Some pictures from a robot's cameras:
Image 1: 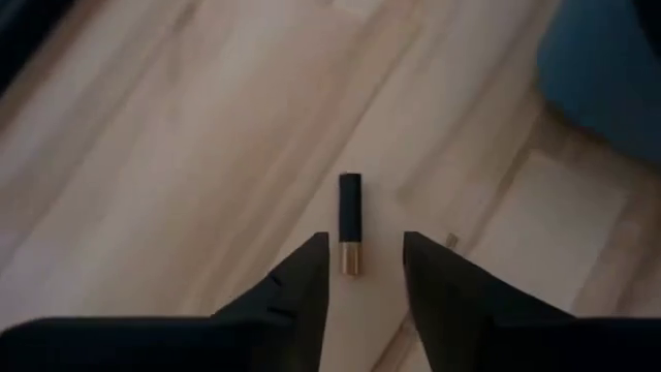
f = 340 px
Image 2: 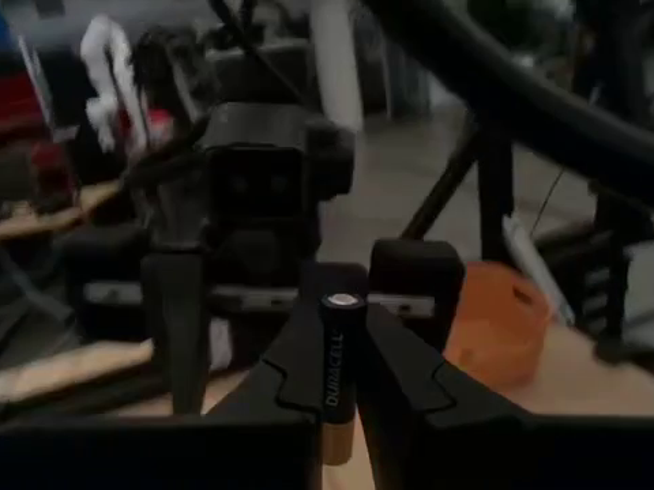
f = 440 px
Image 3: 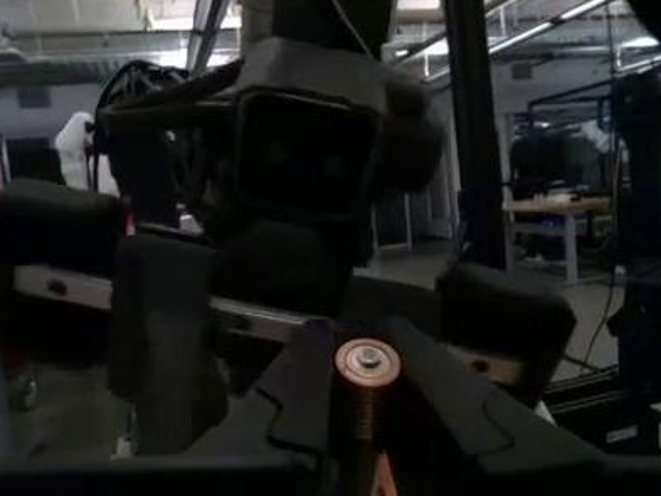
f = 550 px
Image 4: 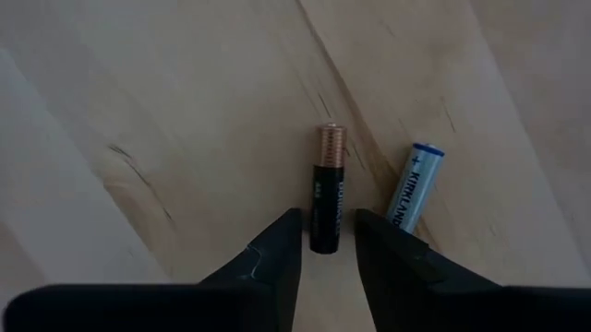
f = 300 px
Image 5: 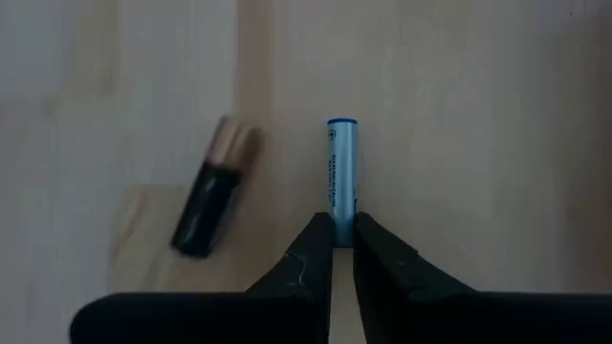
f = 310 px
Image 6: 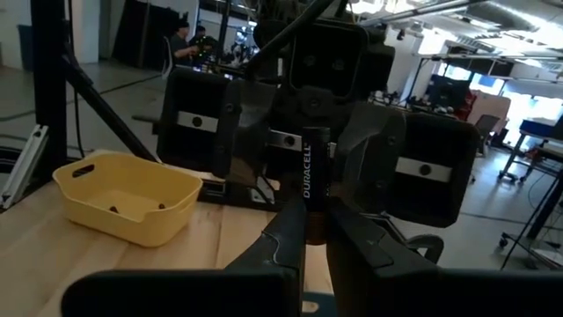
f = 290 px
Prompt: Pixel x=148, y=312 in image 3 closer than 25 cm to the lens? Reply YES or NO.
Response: YES

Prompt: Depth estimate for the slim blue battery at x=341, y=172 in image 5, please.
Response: Close to 9.9 cm.

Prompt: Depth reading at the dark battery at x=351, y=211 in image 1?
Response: Close to 14.3 cm.

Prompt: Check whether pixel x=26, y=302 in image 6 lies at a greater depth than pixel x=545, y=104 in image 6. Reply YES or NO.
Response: NO

